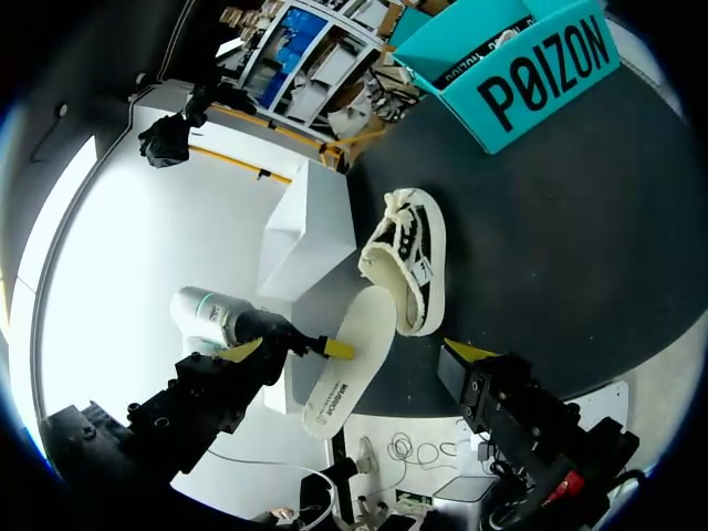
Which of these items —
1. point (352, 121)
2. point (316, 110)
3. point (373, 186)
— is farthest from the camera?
point (352, 121)

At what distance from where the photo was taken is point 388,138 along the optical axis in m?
0.58

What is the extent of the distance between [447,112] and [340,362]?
0.54 m

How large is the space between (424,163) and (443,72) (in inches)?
9.93

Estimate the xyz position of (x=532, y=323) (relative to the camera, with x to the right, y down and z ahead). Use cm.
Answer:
(22.3, 7.6, 22.3)

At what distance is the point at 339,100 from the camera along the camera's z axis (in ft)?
7.12

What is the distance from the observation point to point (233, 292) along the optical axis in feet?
4.97

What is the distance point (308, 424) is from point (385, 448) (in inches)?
54.16

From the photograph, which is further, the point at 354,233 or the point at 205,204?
the point at 205,204

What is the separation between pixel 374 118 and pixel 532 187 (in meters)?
2.25

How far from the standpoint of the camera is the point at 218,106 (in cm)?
150.2

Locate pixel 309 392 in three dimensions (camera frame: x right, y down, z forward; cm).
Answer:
(-13.6, 38.3, 60.9)

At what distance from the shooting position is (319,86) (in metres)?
1.76

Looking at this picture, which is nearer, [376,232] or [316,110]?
[376,232]

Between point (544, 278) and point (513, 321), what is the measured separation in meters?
0.07

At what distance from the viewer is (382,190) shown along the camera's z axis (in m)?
0.55

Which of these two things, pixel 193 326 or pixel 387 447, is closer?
pixel 193 326

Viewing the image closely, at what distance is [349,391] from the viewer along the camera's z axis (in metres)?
0.28

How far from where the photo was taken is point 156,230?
1.27 m

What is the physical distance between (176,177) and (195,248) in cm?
74.4

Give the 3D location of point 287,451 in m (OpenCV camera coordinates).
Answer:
(-0.486, 1.351, 1.210)

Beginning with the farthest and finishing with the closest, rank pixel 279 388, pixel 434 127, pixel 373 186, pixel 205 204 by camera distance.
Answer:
1. pixel 205 204
2. pixel 279 388
3. pixel 373 186
4. pixel 434 127

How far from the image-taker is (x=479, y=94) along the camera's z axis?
0.22 metres
